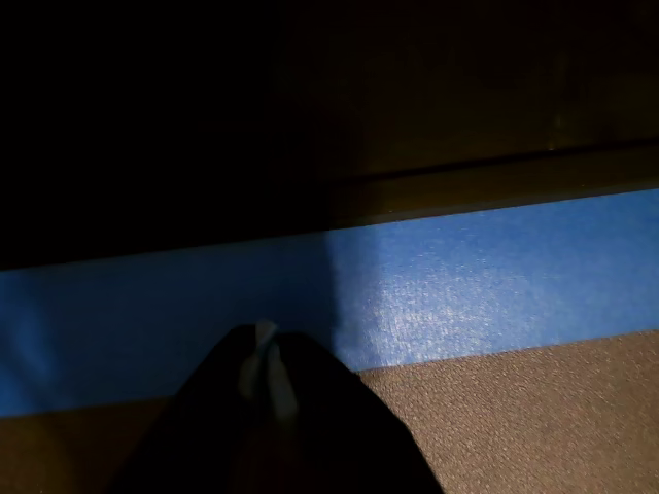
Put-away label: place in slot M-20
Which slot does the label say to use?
M-20
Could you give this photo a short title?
Close-up in Dim Light
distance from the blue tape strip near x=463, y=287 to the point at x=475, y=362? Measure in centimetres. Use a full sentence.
The vector from the blue tape strip near x=463, y=287 to the point at x=475, y=362 has a length of 2.5 cm.
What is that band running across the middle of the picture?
A strip of blue tape
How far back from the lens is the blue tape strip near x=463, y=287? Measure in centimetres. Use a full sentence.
From the viewpoint of this photo, the blue tape strip near x=463, y=287 is 11.2 cm away.
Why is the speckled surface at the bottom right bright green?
It isn't green; the surface at the bottom right is brownish.
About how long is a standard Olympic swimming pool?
An Olympic swimming pool is 50 metres long.
